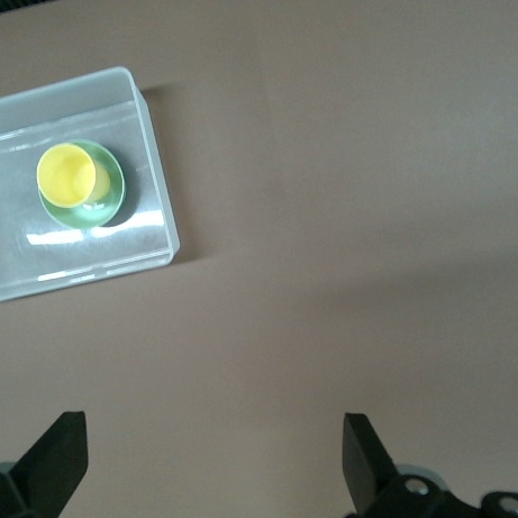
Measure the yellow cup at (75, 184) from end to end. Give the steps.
Physical span ≈ 8.7 cm
Edges: (44, 153), (95, 203)
Span in the image = √((95 − 44)² + (203 − 153)²) = 71 px
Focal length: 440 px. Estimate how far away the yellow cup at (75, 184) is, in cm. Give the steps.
Distance from the camera = focal length × physical span ÷ span in the image = 440 × 8.7 ÷ 71 = 53.9 cm
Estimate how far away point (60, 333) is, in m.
0.658
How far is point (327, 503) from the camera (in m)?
0.676
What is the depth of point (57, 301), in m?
0.653
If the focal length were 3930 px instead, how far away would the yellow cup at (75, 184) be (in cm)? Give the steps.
Distance from the camera = focal length × physical span ÷ span in the image = 3930 × 8.7 ÷ 71 = 481.6 cm
